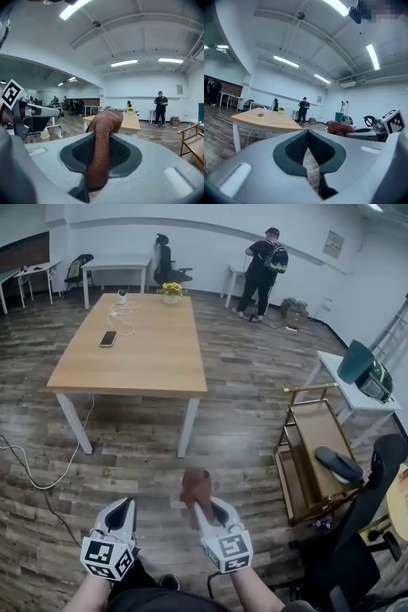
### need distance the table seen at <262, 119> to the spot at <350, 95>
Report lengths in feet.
13.9

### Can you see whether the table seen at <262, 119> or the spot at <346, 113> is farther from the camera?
spot at <346, 113>

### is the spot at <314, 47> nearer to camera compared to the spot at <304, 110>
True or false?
true

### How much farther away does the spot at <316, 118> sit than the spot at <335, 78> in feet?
3.1

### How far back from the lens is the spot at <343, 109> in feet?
11.1

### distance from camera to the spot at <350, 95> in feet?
10.5

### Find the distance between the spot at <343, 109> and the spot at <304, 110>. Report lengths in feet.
7.9

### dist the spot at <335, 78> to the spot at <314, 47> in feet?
8.6

